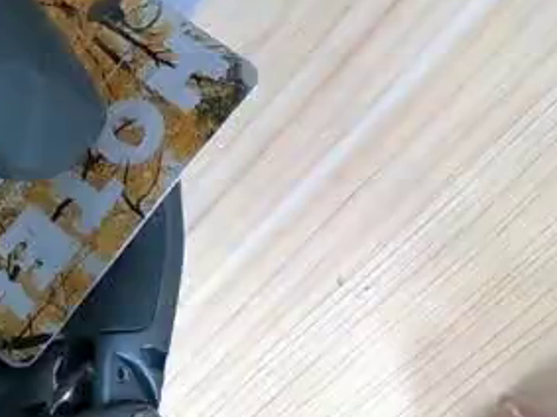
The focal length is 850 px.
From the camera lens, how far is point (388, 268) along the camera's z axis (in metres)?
0.261

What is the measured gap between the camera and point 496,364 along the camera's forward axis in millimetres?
301

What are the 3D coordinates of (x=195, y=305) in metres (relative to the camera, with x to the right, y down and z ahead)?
(-0.024, 0.028, 0.249)

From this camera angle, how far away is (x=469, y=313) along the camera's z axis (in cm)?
28.3

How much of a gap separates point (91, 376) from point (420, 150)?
0.439 feet

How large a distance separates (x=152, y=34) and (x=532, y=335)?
0.212m

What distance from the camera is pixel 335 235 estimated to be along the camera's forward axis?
247 millimetres

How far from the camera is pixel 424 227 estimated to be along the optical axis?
0.835ft

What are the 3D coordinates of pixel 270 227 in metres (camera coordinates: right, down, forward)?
(-0.003, 0.005, 0.239)

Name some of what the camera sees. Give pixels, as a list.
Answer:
- card (40, 193)

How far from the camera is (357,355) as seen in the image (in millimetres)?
283

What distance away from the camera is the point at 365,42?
21.2cm

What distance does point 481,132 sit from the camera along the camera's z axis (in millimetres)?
239

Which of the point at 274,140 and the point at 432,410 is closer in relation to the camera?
the point at 274,140

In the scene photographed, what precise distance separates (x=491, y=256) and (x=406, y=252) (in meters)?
0.027
